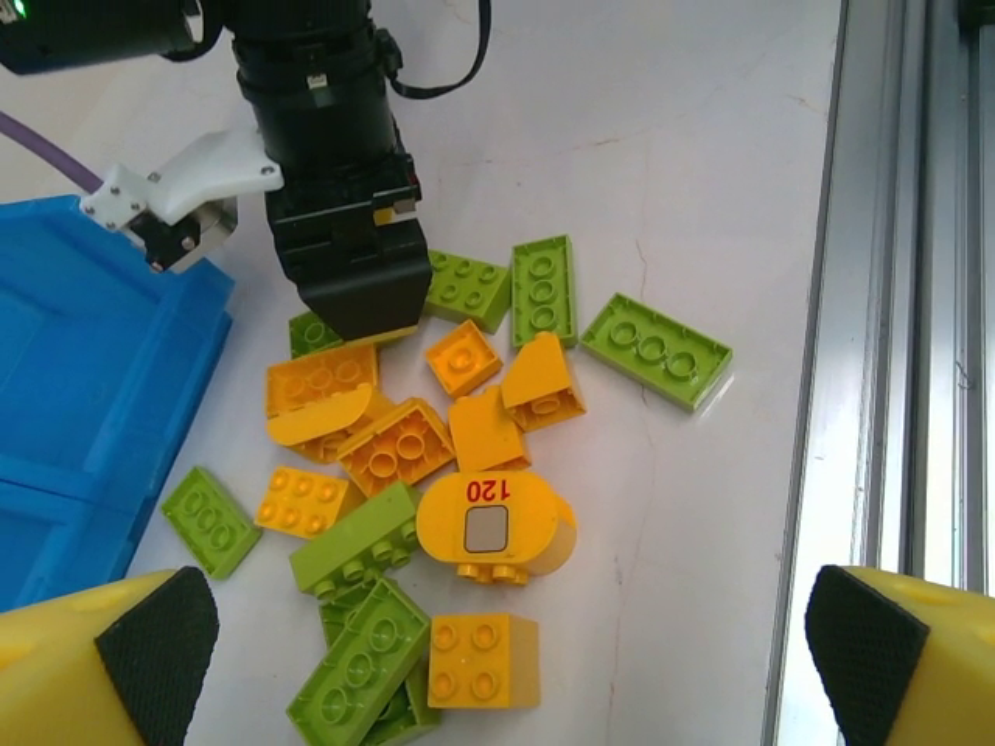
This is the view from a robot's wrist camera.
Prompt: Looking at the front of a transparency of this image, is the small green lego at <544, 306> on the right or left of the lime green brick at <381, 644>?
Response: Right

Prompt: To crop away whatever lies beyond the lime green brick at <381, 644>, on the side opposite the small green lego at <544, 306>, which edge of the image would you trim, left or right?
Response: Left

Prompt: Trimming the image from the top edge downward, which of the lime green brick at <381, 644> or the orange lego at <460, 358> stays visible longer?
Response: The lime green brick

